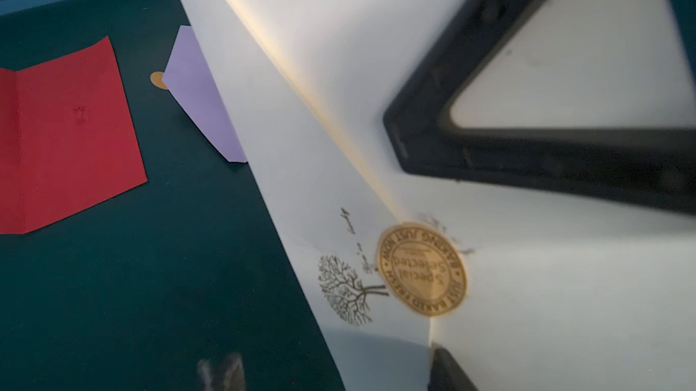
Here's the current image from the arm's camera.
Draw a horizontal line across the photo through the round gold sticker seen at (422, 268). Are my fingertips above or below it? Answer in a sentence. The fingertips appear below the round gold sticker seen at (422, 268) in the photo.
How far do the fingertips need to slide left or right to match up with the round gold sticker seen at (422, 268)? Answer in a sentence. Centering the tool tip on the round gold sticker seen at (422, 268) calls for a sideways translation of 21 mm right.
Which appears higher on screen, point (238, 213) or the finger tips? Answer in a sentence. In the picture, point (238, 213) appears higher than the finger tips.
